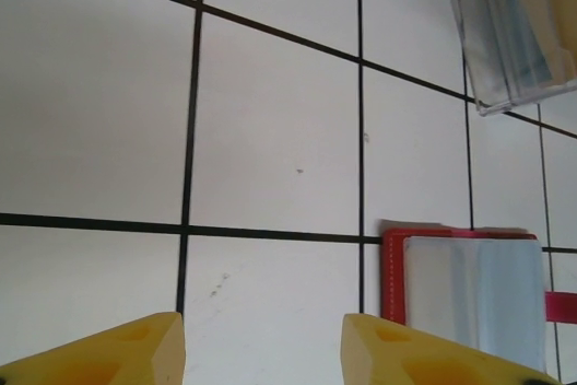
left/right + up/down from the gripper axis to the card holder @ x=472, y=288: 129 mm to the right; 105 mm down.
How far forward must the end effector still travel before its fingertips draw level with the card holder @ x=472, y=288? 135 mm.
